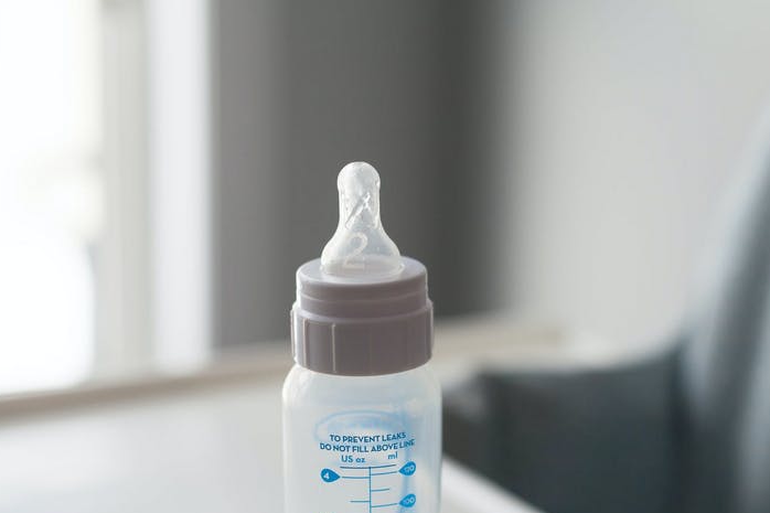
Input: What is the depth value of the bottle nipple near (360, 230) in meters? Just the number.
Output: 0.670
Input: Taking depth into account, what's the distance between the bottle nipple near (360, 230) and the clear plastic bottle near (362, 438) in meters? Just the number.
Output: 0.068
